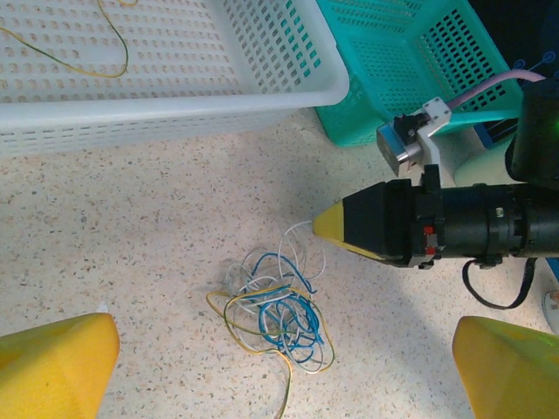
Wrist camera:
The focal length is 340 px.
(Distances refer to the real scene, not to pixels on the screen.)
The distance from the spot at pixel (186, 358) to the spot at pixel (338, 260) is 17.8 cm.
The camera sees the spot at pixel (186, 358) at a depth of 25.9 cm.
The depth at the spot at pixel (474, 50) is 53.7 cm.
